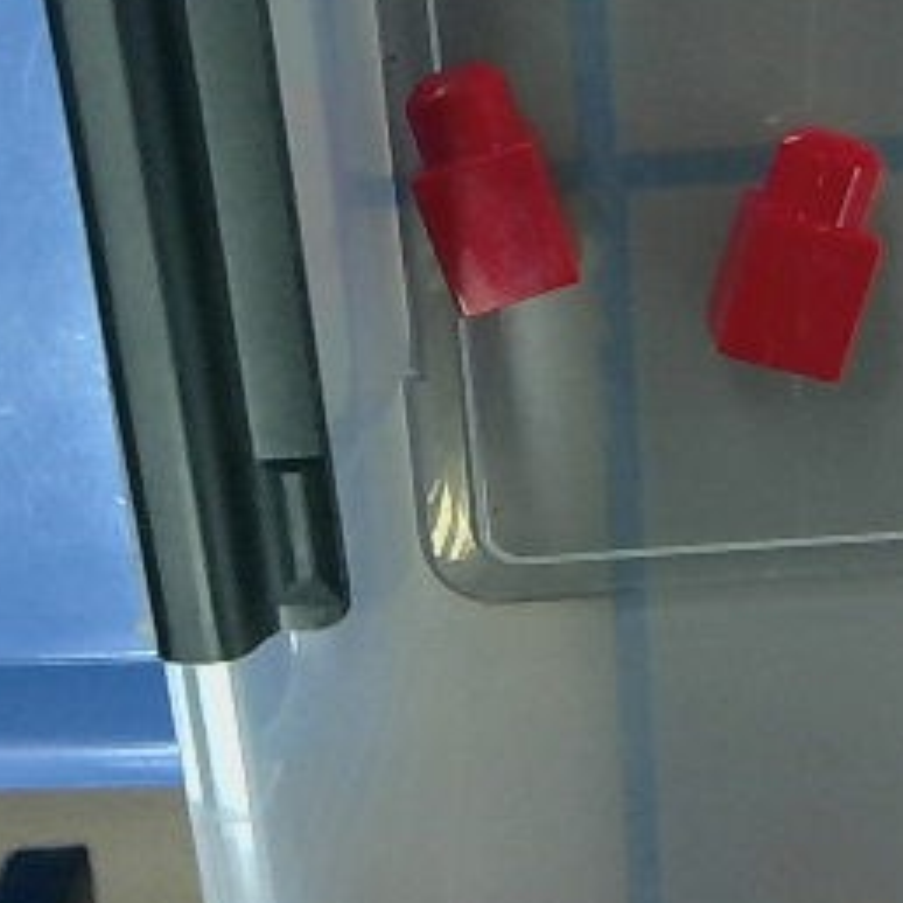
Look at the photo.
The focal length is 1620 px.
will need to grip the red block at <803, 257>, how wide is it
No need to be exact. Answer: 4 cm
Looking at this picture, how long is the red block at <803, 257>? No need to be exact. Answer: 6 cm
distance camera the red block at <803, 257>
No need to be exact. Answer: 38 cm
